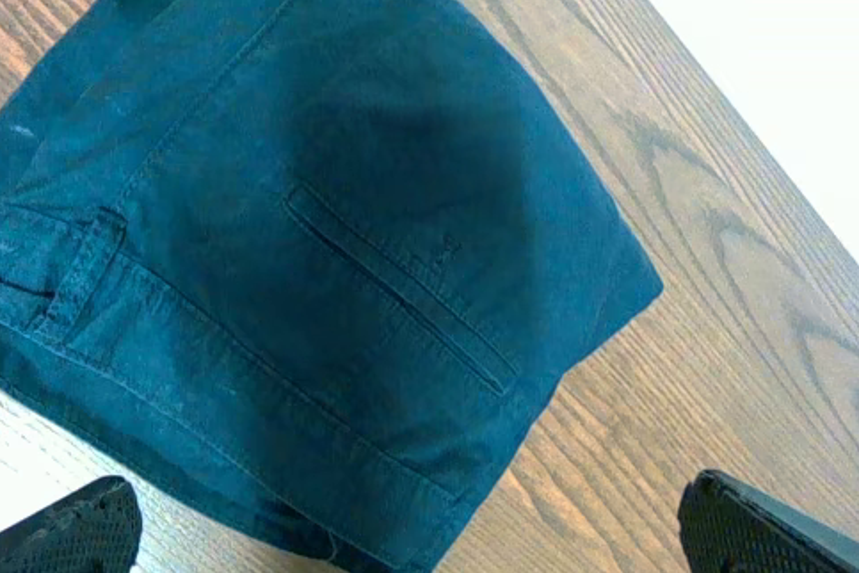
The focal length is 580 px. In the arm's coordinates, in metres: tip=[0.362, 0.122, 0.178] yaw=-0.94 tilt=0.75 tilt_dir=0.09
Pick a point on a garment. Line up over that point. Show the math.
Garment: pixel (274, 228)
Going straight down, the gripper lands at: (238, 440)
Gap right in the picture ≈ 0.006 m
Gap up in the picture ≈ 0.084 m
Picture right, in the arm's axes = (cos(yaw), sin(yaw)) = (cos(-0.94), sin(-0.94)) = (0.590, -0.808)
Picture up, in the arm's axes = (-sin(yaw), cos(yaw)) = (0.808, 0.590)
Move = gap right · picture right + gap up · picture up = 0.006 · (0.590, -0.808) + 0.084 · (0.808, 0.590) = (0.071, 0.045) m
Target = tip + move = (0.362, 0.122) + (0.071, 0.045) = (0.433, 0.167) m
Length of the move = √(0.071² + 0.045²) = 0.084 m
Already lined up (within 0.02 m)? 0.084 ≥ 0.02, so no
